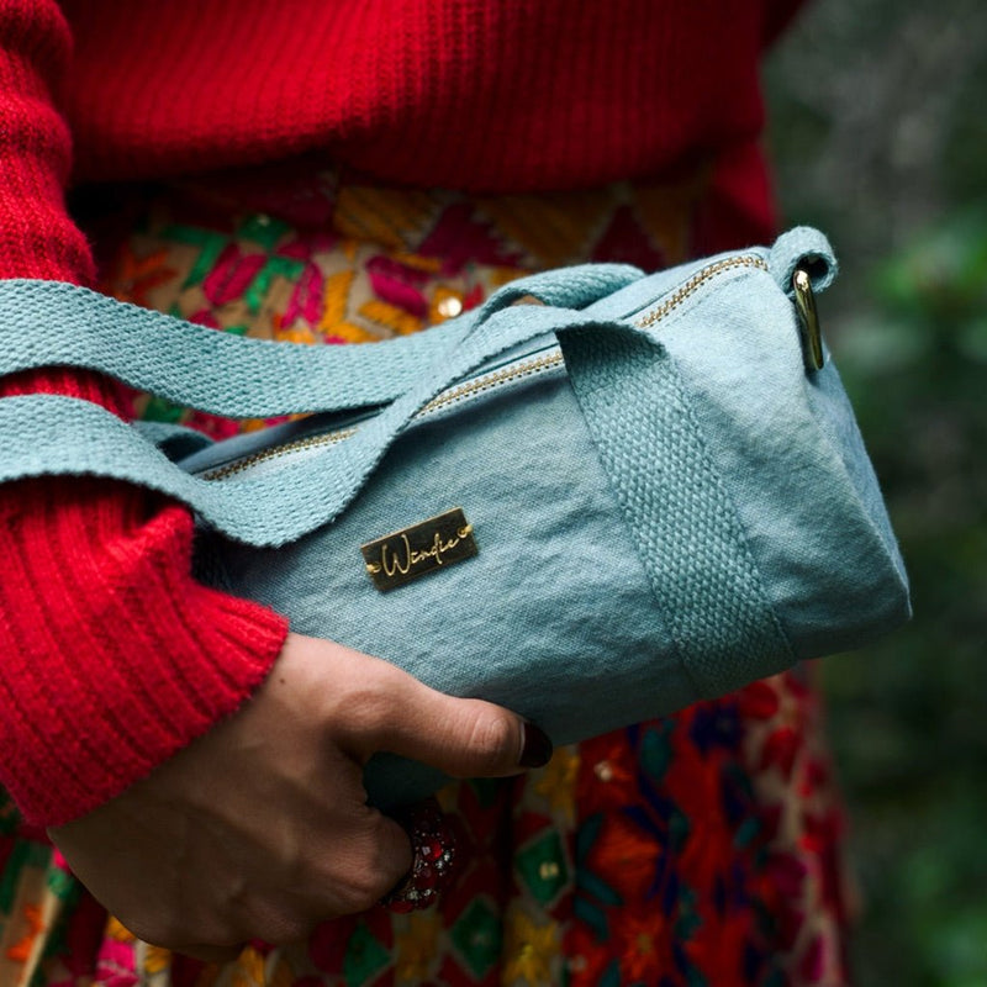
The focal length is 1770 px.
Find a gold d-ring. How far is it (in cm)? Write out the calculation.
Location: (808, 320)
Edges: (800, 268), (816, 369)
Size in pixels = sqrt((816 - 800)^2 + (369 - 268)^2) = 102 px
True size ≈ 2.9 cm
Depth = focal length * true size / size in pixels = 1770 * 2.9 / 102 = 50.3 cm
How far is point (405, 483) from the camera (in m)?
0.50
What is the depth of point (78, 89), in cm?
59.0
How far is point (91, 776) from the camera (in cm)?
45.9
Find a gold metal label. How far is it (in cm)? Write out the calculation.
Location: (420, 549)
Edges: (367, 570), (471, 528)
Size in pixels = sqrt((471 - 367)^2 + (570 - 528)^2) = 112 px
True size ≈ 3.1 cm
Depth = focal length * true size / size in pixels = 1770 * 3.1 / 112 = 49.0 cm
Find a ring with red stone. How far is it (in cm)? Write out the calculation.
Location: (425, 859)
Edges: (413, 911), (434, 800)
Size in pixels = sqrt((434 - 413)^2 + (911 - 800)^2) = 113 px
True size ≈ 3.2 cm
Depth = focal length * true size / size in pixels = 1770 * 3.2 / 113 = 50.1 cm
